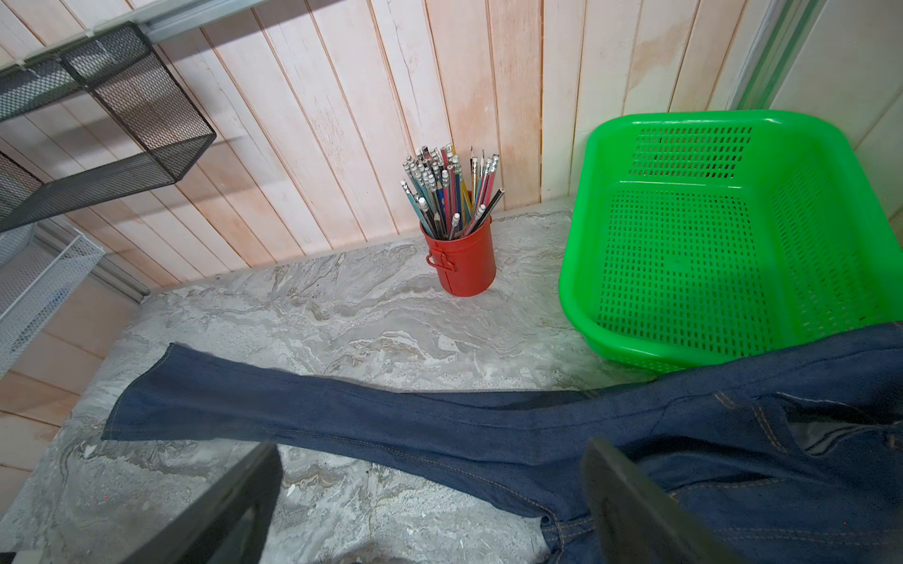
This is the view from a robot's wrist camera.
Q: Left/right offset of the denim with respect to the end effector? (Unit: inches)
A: right 10.2 inches
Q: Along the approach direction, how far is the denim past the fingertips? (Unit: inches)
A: about 4.3 inches
